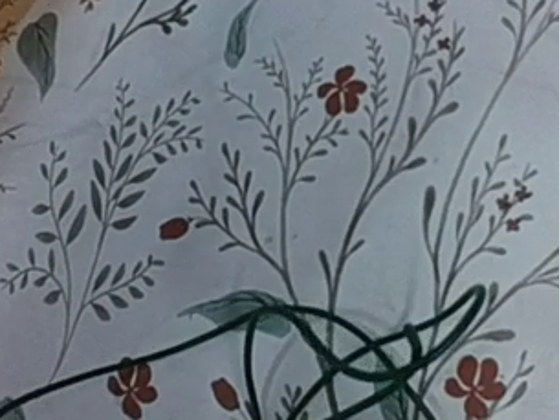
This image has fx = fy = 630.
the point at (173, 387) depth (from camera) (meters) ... 0.172
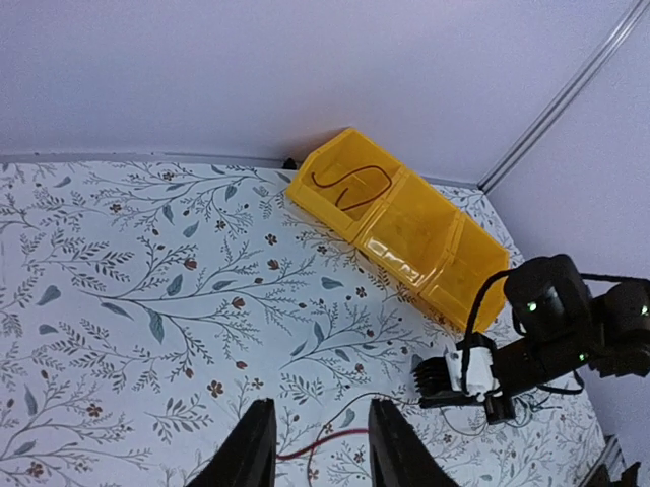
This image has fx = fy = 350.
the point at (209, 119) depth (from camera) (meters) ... 0.477
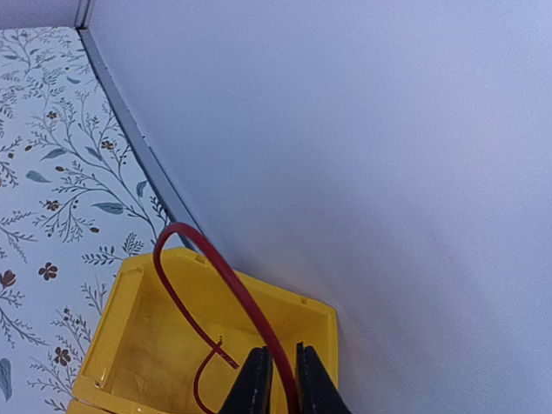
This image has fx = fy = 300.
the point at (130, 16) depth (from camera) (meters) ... 0.348
